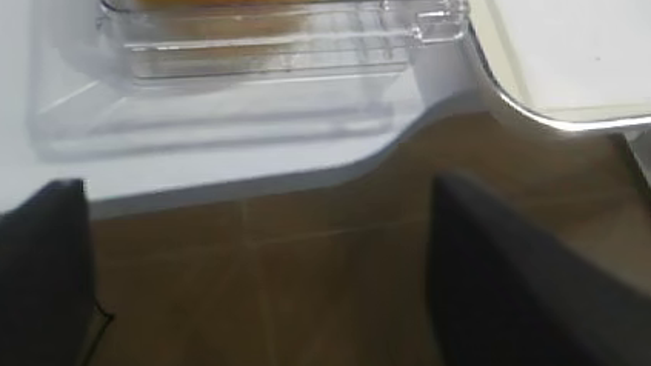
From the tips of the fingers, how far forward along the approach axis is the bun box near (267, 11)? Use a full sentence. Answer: Projected onto the approach axis, the distance from the fingertips to the bun box near (267, 11) comes to 0.155 metres.
